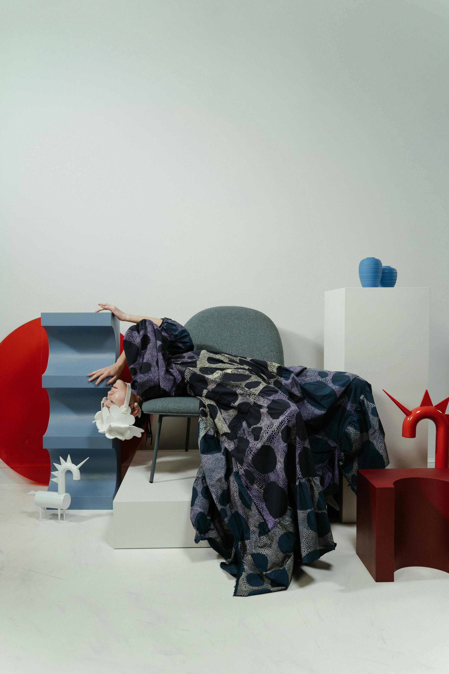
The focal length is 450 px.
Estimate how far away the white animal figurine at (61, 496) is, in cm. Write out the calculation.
Endpoints: (69, 454), (44, 517)
Real span ≈ 29.8 cm
Span in pixels = sqrt((69 - 44)^2 + (517 - 454)^2) = 68 px
Depth = focal length * real span / span in pixels = 450 * 29.8 / 68 = 197.2 cm
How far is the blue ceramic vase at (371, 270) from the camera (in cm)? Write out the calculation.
Endpoints: (370, 257), (370, 287)
Real span ≈ 13.7 cm
Span in pixels = 287 - 257 = 30 px
Depth = focal length * real span / span in pixels = 450 * 13.7 / 30 = 205.5 cm
